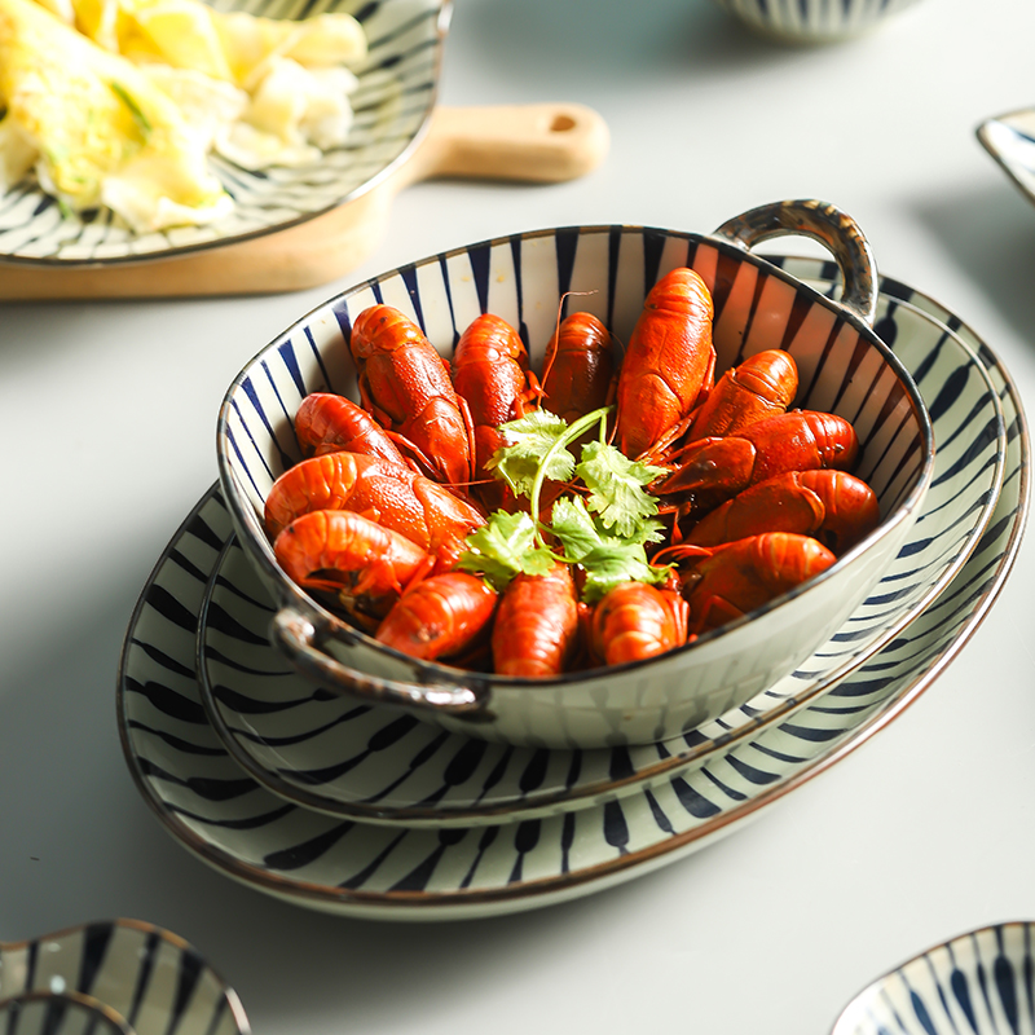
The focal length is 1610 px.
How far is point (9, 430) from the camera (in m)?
0.660
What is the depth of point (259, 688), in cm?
50.3
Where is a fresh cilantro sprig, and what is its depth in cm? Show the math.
Pixel: (571, 518)
Opposite edges: (488, 466), (659, 541)
Size in pixels = sqrt((659 - 488)^2 + (541 - 466)^2) = 187 px
Real size: about 6.0 cm
Depth = focal length * real size / size in pixels = 1610 * 6.0 / 187 = 51.7 cm
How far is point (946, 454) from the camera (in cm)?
54.5
